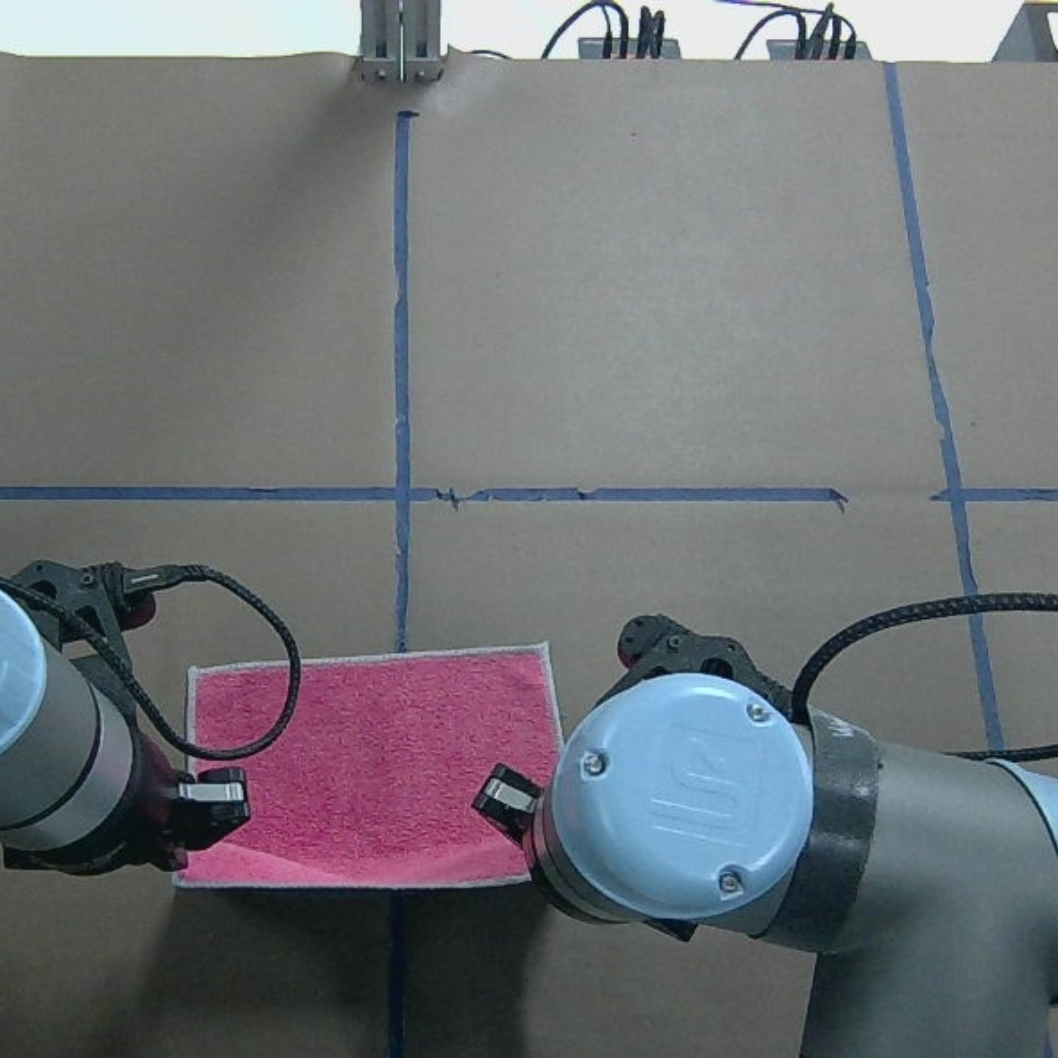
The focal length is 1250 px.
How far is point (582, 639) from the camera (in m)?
0.857
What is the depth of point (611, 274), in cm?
97.1
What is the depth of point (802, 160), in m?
1.004
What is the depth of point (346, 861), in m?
0.794
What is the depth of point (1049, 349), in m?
0.941
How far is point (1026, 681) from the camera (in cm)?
85.1
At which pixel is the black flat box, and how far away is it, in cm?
(1039, 33), 110.8 cm
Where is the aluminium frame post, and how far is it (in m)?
(400, 40), 0.989 m
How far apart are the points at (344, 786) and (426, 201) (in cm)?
47.6
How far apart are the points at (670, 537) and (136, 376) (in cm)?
41.1
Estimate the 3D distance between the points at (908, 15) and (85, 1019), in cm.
115.4
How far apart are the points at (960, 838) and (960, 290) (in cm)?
70.2
